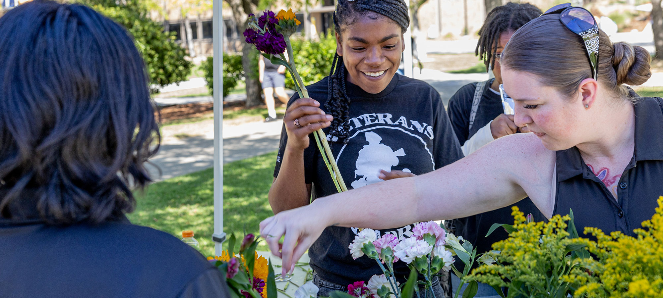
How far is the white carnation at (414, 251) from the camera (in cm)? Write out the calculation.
Opposite edges: (395, 256), (426, 241)
Actual span ~ 7.6 cm
Span in the image = sqrt((426 - 395)**2 + (256 - 241)**2) = 34 px
Focal length ~ 510 px
Depth = focal length * actual span / span in the image = 510 * 7.6 / 34 = 114.0 cm
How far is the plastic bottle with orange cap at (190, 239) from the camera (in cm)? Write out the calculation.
Opposite edges: (182, 231), (199, 250)
Actual span ~ 9.2 cm
Span in the image = sqrt((199 - 182)**2 + (250 - 231)**2) = 25 px
Depth = focal length * actual span / span in the image = 510 * 9.2 / 25 = 187.7 cm
